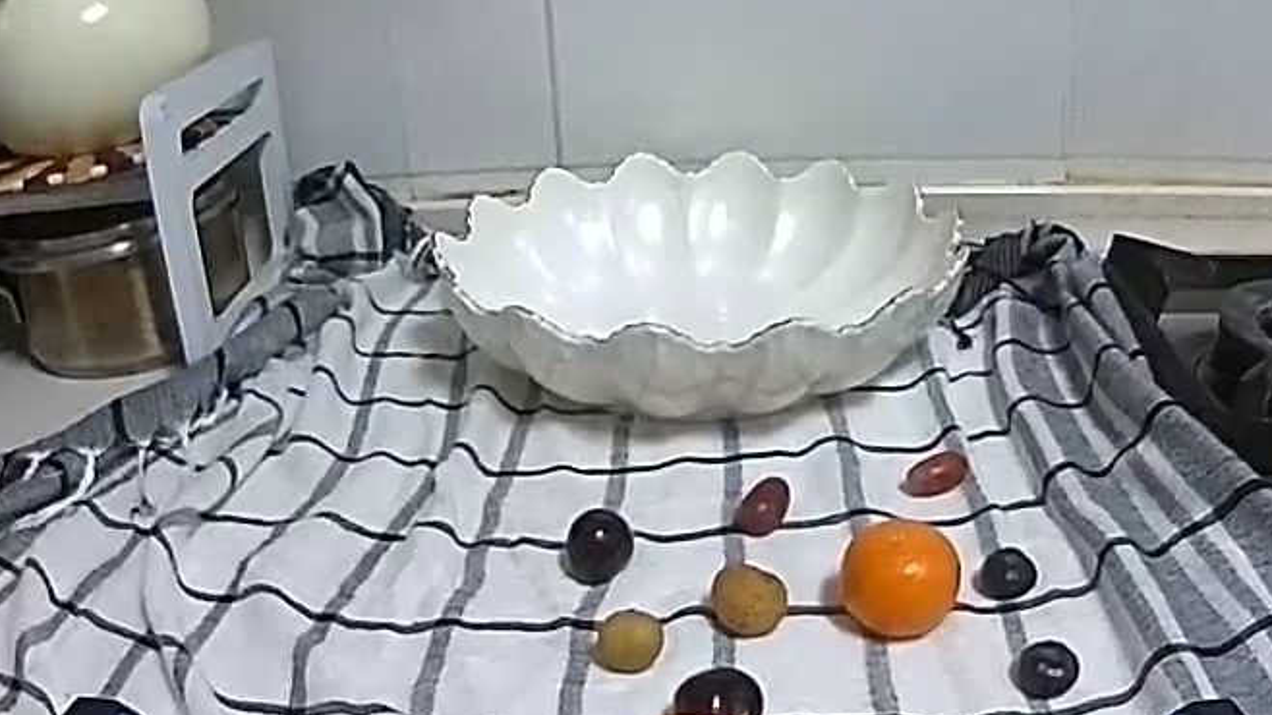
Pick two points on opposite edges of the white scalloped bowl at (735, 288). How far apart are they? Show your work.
Physical size ≈ 26.9 cm
Edges: (451, 286), (952, 286)
Size in the image = 952 - 451 = 501 px
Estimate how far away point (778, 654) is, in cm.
41.7
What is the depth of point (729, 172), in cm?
75.0
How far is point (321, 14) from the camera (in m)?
0.75
